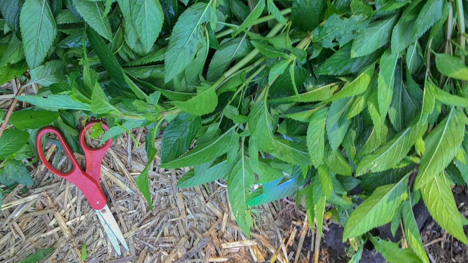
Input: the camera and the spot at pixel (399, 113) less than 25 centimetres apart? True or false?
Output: False.
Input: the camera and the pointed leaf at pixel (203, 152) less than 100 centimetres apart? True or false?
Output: True.
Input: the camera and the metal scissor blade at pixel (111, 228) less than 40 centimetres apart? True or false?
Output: False.
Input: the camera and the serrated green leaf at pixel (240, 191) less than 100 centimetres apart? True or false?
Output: True.
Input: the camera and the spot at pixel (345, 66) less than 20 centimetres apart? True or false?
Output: False.
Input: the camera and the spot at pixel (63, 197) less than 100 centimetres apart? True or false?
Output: True.
